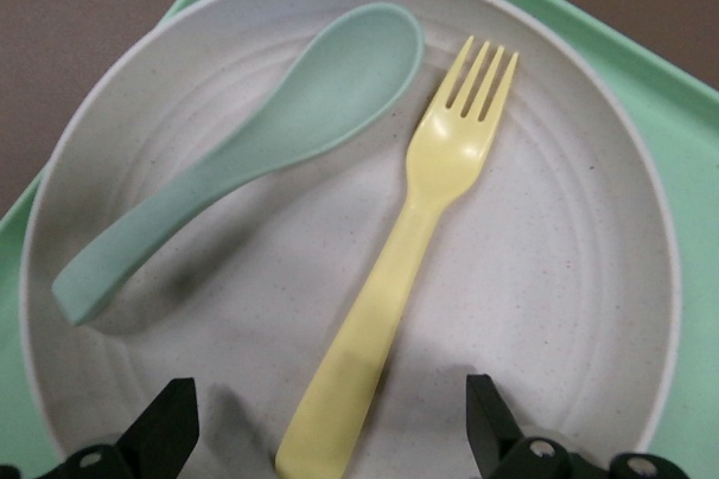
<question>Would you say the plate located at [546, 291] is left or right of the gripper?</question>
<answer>Right</answer>
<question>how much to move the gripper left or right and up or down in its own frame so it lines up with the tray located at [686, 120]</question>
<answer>Right: 12.5 centimetres, then up: 9.6 centimetres</answer>
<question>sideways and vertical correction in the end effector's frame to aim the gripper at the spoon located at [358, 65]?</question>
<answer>Right: 0.9 centimetres, then up: 11.4 centimetres</answer>
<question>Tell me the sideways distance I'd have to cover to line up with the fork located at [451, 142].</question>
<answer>Right: 4.1 centimetres</answer>
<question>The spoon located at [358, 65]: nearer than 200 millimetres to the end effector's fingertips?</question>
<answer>Yes</answer>
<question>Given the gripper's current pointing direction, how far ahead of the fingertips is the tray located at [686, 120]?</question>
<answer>0.7 centimetres</answer>
